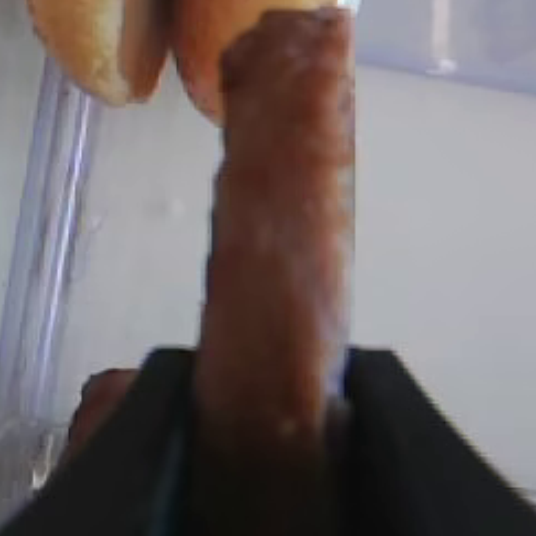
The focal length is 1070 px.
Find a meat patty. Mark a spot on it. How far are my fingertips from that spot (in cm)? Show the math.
Where the fingertips would meet: pixel (269, 419), depth ≈ 12.2 cm
Meat patty: pixel (274, 369), depth ≈ 9.7 cm
Forward = object depth - fingertip depth = 9.7 - 12.2 = -2.5 cm
Right of the fingertips ≈ 0.1 cm
Down from the fingertips ≈ -1.0 cm
Straight-line distance = √(forward² + right² + down²) = √((-2.5)² + 0.1² + (-1.0)²) = 2.7 cm
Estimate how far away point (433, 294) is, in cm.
30.6
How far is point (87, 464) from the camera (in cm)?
9.1
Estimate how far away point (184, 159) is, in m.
0.301
